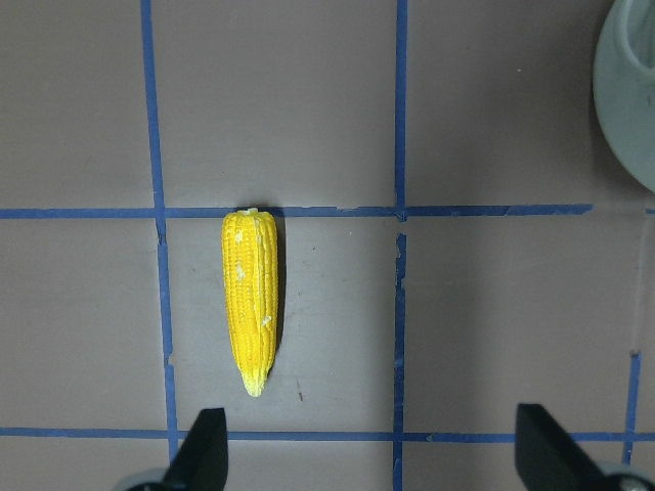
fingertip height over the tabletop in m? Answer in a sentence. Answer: The tips are 0.316 m up.
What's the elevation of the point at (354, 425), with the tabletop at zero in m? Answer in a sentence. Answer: Its height is 0.000 m.
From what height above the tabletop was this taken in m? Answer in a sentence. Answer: The camera is at 0.466 m.
